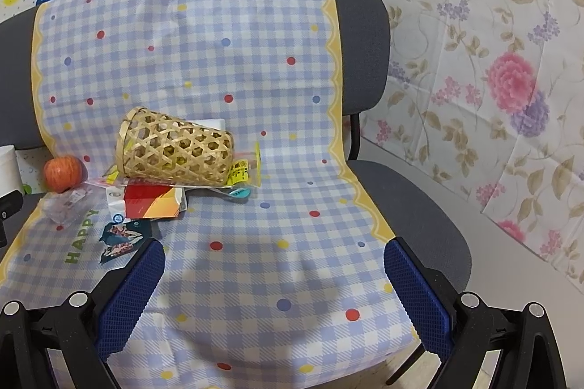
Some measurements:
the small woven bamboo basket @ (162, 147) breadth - 77 millimeters
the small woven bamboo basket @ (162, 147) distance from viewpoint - 298 millimeters
